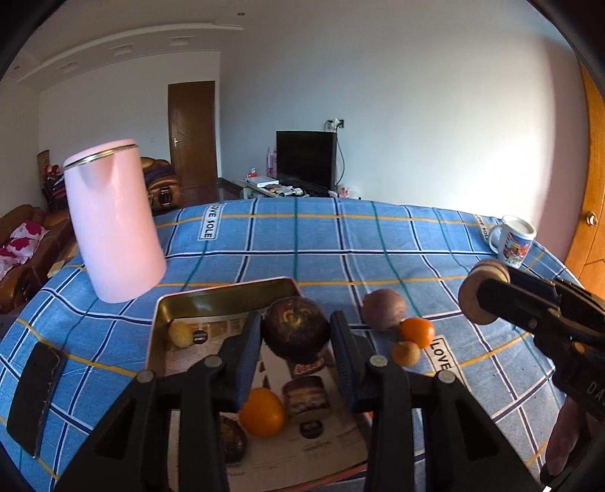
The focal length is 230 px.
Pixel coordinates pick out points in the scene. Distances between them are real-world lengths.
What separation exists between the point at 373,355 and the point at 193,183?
4499mm

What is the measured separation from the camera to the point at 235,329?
0.779 feet

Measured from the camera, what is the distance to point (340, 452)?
12.7 cm

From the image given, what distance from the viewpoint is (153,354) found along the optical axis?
160 mm

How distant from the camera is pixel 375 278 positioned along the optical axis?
0.327 metres

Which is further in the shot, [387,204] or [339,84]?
[339,84]

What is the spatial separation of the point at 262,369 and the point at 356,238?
0.918 ft

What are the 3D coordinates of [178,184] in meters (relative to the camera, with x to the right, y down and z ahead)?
(-1.648, -1.039, 2.833)

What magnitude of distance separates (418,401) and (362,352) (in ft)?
0.103

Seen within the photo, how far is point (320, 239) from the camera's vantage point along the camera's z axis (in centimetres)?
39.3

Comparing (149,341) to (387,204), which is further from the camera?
(387,204)

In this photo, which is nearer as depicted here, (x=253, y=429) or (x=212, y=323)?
(x=253, y=429)

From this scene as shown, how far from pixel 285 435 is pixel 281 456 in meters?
0.019

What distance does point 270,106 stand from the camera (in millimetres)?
2187

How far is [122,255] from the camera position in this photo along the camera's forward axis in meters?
0.248

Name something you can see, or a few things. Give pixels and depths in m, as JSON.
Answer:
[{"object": "orange", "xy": [262, 413], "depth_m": 0.134}, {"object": "open metal tin", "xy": [223, 299], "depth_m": 0.241}, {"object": "dark round fruit", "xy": [296, 328], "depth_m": 0.113}]

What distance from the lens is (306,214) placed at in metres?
0.418

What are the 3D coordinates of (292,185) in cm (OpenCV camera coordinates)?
(-2.9, -65.2, 199.0)
